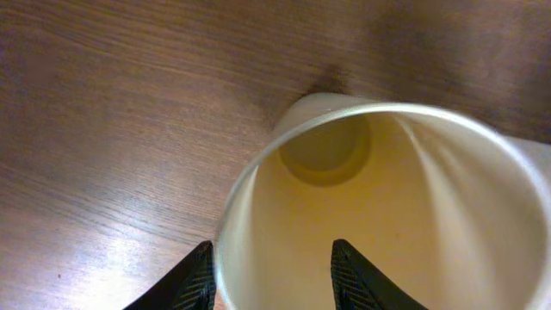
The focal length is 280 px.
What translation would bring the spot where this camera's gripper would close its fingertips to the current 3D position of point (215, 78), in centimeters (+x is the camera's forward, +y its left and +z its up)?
(13.7, 5.0, 9.8)

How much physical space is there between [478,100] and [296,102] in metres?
0.145

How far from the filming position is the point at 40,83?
244mm

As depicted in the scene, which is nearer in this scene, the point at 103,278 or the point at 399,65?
the point at 399,65

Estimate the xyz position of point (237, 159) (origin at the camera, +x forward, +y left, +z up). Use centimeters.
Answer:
(25.1, 3.5, -0.4)

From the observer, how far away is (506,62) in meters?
0.213

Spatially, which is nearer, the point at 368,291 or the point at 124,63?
the point at 368,291

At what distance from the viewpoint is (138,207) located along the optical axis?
273mm

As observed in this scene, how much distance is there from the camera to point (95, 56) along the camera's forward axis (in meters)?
0.234

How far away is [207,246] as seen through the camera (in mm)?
87

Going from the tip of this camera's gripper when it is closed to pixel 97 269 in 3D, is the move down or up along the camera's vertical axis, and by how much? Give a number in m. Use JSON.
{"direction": "down", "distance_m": 0.089}

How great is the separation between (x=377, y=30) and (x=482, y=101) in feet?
0.336

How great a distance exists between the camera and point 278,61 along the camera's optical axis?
0.738 ft

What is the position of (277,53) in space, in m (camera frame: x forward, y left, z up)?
(0.223, -0.001, 0.081)

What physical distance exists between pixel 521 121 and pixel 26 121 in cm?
43.1

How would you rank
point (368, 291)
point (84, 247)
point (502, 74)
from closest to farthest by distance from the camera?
point (368, 291) → point (502, 74) → point (84, 247)

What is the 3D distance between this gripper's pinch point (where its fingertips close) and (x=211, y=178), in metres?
0.174

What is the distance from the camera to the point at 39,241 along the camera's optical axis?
0.965 ft

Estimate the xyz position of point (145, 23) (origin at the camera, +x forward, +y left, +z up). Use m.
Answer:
(0.224, 0.106, 0.106)

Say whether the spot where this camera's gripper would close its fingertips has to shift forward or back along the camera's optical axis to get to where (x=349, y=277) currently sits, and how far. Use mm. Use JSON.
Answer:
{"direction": "back", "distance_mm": 21}

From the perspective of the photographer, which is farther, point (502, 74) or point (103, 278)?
point (103, 278)

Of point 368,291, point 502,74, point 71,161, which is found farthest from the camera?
point 71,161

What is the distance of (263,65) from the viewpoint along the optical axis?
22.7 centimetres

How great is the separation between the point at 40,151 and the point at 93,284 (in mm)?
154

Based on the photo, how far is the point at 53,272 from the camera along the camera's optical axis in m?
0.305

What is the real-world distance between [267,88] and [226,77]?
1.36 inches

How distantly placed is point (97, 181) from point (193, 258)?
24.1 cm
